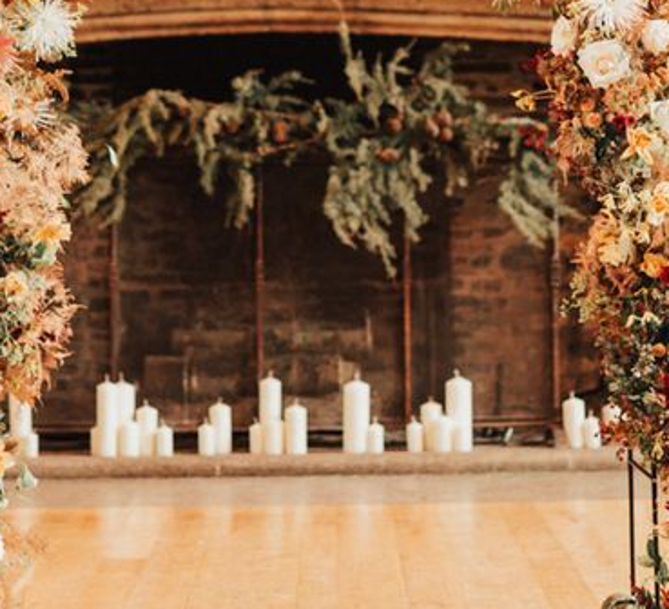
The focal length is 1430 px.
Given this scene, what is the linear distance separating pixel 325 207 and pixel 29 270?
3.38 meters

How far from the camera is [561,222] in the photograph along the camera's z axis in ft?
23.1

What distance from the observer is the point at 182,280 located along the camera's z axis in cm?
702

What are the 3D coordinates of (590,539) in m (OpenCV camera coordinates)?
(0.86, 0.79, 4.91)

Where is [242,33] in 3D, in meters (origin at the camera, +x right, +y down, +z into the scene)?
(-0.44, -1.28, 6.71)

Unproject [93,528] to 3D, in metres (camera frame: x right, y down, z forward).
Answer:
(-0.87, 0.81, 5.21)

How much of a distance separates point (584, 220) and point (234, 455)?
2.02 metres

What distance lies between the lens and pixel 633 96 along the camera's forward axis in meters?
3.17

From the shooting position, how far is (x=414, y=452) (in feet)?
21.2

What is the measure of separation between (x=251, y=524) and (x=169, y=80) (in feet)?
8.68

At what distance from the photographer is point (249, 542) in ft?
16.1

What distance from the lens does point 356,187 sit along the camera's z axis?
6.56m

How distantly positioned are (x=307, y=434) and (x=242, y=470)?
0.66m

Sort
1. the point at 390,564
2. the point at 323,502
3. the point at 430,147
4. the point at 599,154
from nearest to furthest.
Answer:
the point at 599,154, the point at 390,564, the point at 323,502, the point at 430,147

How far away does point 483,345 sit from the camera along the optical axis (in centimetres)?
709

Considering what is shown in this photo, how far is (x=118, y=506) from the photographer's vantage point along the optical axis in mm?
5641

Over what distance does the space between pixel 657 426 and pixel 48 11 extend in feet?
5.34

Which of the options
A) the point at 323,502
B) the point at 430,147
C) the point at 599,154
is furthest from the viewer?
the point at 430,147

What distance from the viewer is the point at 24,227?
10.5ft

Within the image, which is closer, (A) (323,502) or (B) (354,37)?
(A) (323,502)

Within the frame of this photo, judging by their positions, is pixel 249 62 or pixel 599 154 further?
pixel 249 62

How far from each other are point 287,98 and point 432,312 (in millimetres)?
1295

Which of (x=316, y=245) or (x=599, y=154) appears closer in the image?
(x=599, y=154)
